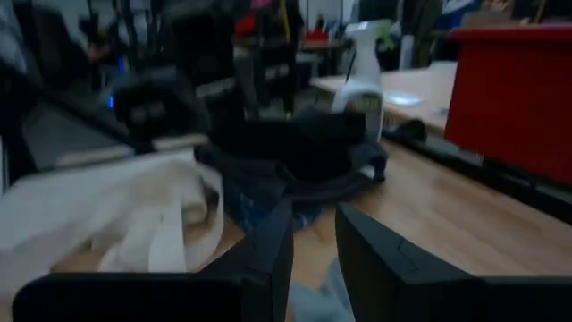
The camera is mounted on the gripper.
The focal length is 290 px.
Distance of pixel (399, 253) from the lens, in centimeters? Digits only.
6.6
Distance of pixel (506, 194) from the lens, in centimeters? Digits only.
45.6
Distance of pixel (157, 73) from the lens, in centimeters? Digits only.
26.9
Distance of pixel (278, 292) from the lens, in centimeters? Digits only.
6.7
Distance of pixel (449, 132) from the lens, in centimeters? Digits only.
56.0
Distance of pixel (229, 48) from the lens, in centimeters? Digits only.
30.3
